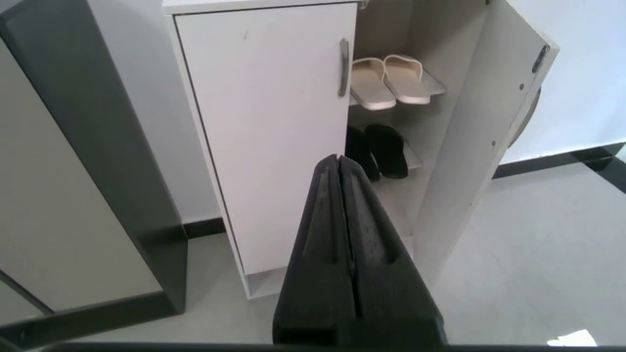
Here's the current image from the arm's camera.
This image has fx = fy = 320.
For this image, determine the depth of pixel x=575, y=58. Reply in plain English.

I'd estimate 1026 millimeters.

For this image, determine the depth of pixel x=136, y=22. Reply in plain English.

I'd estimate 649 millimeters.

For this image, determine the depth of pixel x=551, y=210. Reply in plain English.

I'd estimate 1174 millimeters.

